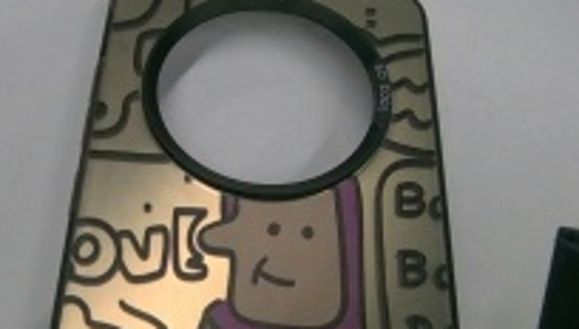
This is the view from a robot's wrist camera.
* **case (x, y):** 254,299
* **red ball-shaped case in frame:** No
